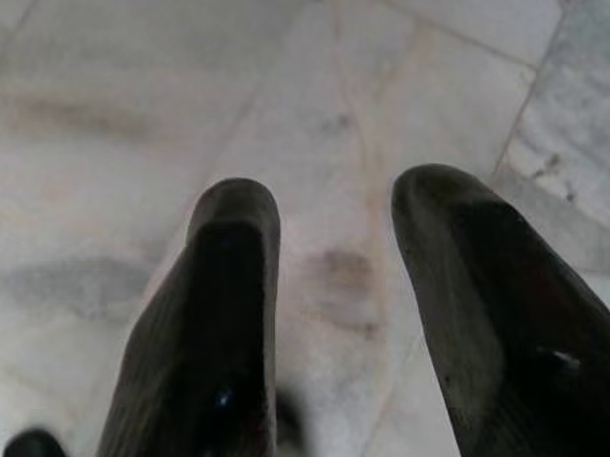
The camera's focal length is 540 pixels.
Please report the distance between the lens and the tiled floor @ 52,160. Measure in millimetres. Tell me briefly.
About 676 millimetres from the camera.
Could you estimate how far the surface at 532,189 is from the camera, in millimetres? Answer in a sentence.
I'd say 690 millimetres.
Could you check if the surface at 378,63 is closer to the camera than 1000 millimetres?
Yes
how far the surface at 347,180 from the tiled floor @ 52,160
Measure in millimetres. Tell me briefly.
Looks like 379 millimetres.
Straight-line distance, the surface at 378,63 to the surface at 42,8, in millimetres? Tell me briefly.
Somewhere around 457 millimetres.
